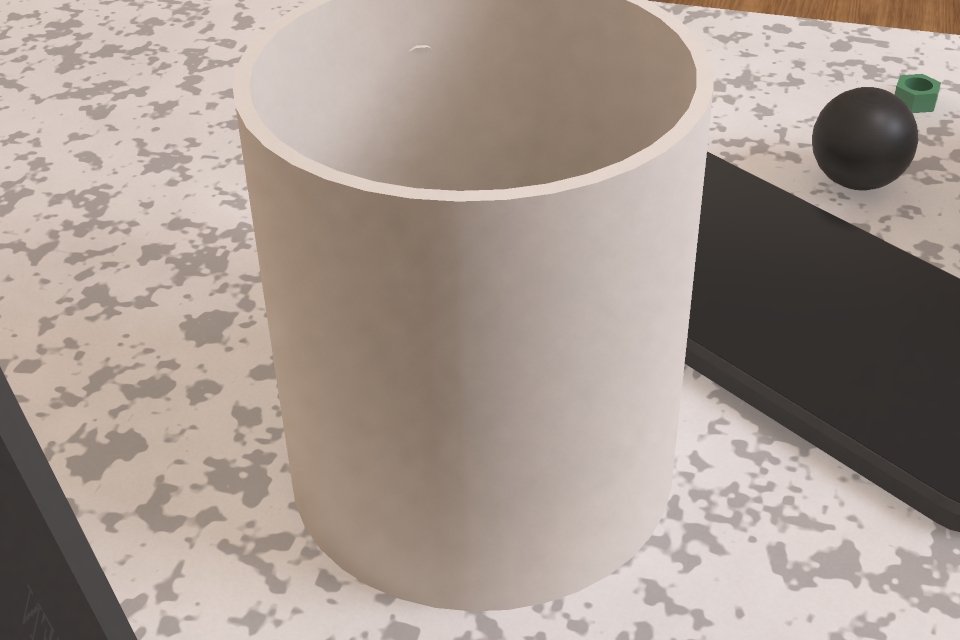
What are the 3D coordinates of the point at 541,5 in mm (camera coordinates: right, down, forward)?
(13, -65, 276)

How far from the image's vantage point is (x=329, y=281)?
0.751 feet

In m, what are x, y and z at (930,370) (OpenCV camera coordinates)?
(0.107, 0.012, 0.315)

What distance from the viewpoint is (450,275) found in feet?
0.717

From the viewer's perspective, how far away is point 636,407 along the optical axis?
253mm

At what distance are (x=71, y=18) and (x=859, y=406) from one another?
0.324 meters

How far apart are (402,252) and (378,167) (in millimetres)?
83

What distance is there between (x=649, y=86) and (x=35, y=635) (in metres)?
0.163

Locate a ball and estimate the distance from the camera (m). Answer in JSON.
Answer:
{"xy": [865, 138], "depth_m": 0.370}

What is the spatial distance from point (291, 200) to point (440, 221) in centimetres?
2.9

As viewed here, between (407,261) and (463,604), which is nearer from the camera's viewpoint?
(407,261)

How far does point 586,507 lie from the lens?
0.261 m

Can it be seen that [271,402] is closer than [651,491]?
No

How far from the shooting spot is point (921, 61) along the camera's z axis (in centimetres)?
45.0

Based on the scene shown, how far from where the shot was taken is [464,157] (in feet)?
0.990

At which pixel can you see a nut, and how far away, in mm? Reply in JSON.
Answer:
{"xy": [918, 92], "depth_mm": 420}

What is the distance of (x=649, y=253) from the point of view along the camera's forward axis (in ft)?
0.757

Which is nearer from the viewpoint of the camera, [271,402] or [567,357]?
[567,357]

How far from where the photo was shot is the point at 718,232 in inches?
14.18
